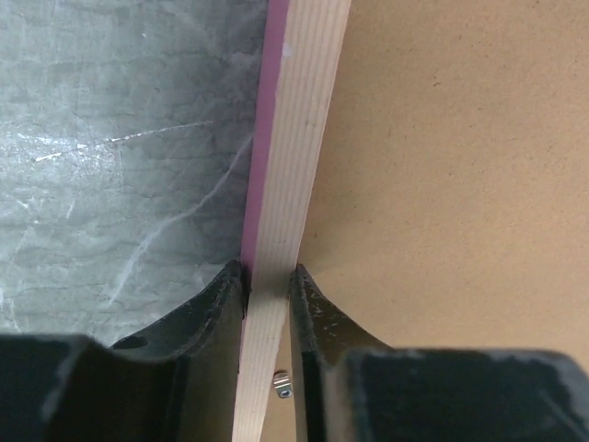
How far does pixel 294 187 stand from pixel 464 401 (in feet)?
0.310

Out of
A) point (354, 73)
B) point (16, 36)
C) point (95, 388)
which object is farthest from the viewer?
point (354, 73)

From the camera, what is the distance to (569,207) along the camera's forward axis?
0.591ft

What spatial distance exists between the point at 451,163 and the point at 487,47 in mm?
40

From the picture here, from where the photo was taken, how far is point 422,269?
17.4cm

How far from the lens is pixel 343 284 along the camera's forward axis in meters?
0.164

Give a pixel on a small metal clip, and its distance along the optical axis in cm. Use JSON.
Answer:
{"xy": [282, 386], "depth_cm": 4.6}

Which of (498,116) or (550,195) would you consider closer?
(498,116)

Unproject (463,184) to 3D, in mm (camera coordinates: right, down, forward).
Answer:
(65, -14, 155)

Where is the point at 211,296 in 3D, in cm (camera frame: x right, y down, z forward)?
(-2.2, 2.0, 10.4)

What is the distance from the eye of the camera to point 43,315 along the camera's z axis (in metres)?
0.141

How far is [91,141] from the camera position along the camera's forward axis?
112 mm

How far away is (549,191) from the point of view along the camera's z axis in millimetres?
171

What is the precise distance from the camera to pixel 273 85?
0.107 meters

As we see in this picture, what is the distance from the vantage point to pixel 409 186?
147 mm

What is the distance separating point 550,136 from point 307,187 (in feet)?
0.337

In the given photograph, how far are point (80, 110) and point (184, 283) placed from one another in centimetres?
7.1

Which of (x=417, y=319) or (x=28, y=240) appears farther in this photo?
(x=417, y=319)
